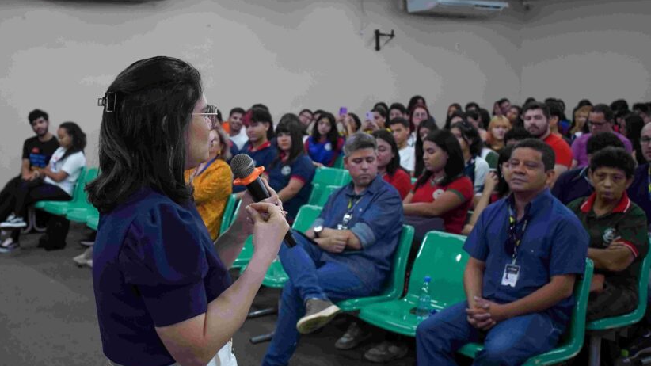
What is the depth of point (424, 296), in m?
3.432
